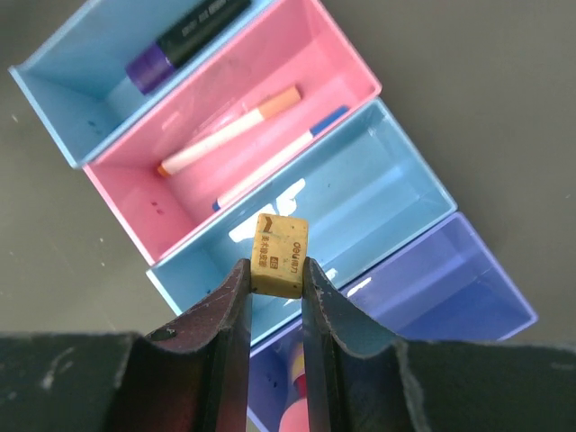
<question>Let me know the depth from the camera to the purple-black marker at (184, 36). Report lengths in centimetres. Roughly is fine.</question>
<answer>25 centimetres</answer>
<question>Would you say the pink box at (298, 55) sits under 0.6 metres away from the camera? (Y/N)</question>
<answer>Y</answer>
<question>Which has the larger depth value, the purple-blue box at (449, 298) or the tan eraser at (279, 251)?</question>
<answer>the purple-blue box</answer>
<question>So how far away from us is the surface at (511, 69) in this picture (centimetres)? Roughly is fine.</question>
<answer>24 centimetres</answer>
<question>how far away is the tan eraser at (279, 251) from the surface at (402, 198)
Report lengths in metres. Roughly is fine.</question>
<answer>0.15 metres</answer>
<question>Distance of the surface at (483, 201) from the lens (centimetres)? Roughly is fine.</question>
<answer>25 centimetres</answer>
